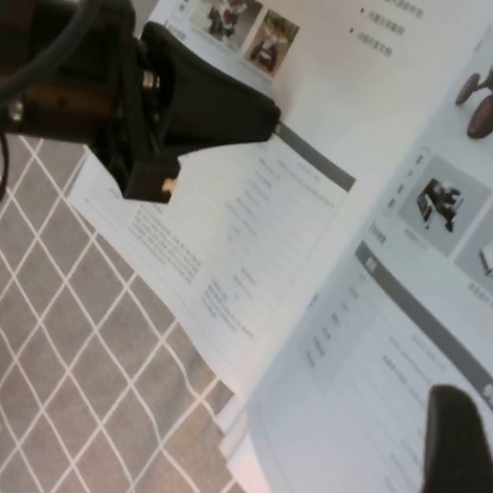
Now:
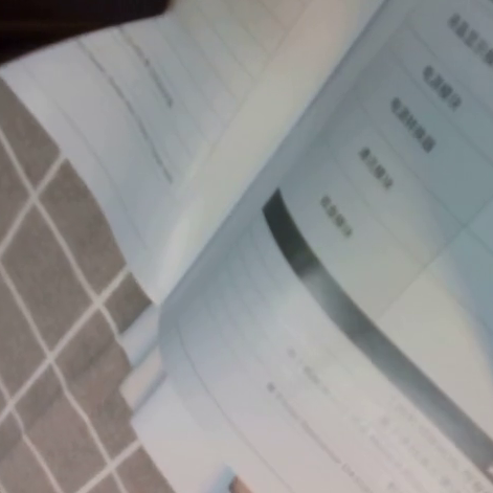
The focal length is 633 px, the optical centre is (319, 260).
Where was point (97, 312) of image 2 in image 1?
[200, 404]
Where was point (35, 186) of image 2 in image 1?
[161, 335]
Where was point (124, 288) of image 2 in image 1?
[217, 388]
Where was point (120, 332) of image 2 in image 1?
[215, 414]
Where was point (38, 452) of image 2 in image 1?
out of view
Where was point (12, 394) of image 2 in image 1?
[131, 479]
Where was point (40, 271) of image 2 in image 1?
[161, 387]
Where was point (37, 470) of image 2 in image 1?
out of view
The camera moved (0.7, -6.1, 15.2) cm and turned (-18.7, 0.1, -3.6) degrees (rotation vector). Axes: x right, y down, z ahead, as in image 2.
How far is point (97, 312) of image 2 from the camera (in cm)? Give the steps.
In image 1: (200, 404)
Lens distortion: small
With the camera's turn undone = (200, 404) rotated by (18.7, -0.1, 3.6) degrees = (199, 187)
Disparity in y = 187 − 312 = -125 px
Pixels from centre = 187 − 260 = -73 px
Depth = (focal length × move down − pixels from centre × move ahead) / disparity = (633 × (-6.1) − (-73) × 15.2) / (-125) = (-3861.3 − (-1109.6)) / (-125) = -2751.7 / (-125) = 22.0 cm
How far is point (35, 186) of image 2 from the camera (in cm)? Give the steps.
In image 1: (161, 335)
Lens distortion: small
With the camera's turn undone = (161, 335) rotated by (18.7, -0.1, 3.6) degrees = (159, 116)
Disparity in x = 159 − 35 = 124 px
Pixels from centre = 159 − 319 = -160 px
Depth = (focal length × move right − pixels from centre × move ahead) / disparity = (633 × 0.7 − (-160) × 15.2) / 124 = (443.1 − (-2432)) / 124 = 2875.1 / 124 = 23.2 cm
